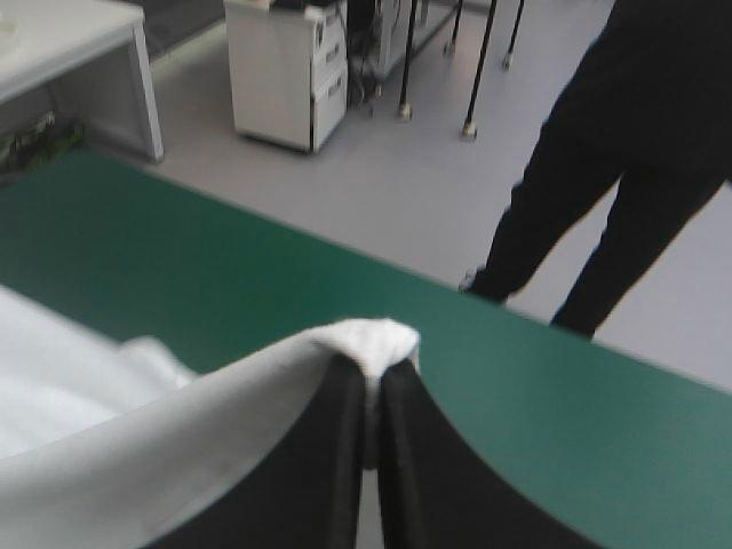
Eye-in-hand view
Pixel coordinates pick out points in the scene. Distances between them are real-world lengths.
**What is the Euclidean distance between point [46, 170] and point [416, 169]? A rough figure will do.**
180 cm.

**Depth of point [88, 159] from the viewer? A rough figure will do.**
104 cm.

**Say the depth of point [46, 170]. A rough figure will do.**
100 cm.

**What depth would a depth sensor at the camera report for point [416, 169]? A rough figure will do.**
260 cm.

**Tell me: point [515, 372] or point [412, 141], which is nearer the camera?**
Point [515, 372].

